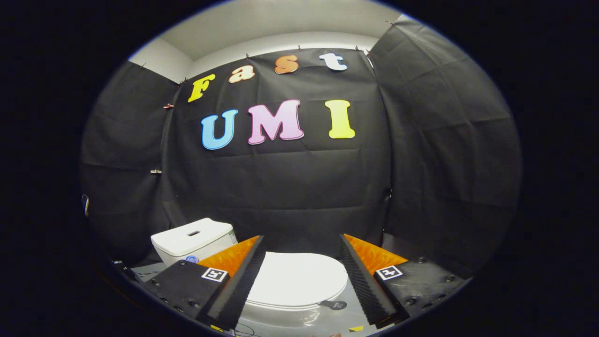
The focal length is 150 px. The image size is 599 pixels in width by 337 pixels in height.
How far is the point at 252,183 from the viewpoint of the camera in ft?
3.31

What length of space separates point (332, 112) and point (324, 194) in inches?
25.60

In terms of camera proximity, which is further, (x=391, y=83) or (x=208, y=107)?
(x=208, y=107)

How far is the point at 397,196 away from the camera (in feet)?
2.92

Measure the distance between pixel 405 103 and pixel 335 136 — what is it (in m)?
0.57

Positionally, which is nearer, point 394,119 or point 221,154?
point 394,119

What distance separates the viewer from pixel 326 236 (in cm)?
99.4

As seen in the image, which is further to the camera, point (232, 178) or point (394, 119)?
point (232, 178)

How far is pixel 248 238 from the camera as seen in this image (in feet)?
3.43

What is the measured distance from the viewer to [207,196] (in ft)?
3.37

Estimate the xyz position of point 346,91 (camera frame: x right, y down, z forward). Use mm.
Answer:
(320, -684, 960)

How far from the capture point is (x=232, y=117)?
1007 millimetres

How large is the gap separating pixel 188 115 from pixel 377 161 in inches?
66.89

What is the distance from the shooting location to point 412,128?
0.71 metres

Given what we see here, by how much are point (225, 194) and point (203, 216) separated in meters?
0.38

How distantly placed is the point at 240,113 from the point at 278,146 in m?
0.45

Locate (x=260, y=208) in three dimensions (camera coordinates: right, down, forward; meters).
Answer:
(-0.307, 0.313, 1.019)

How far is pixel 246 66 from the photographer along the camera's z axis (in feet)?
3.32

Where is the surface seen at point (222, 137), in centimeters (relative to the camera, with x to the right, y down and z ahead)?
(-61.8, -29.4, 100.9)

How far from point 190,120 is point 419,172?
184.9cm

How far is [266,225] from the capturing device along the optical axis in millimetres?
1024
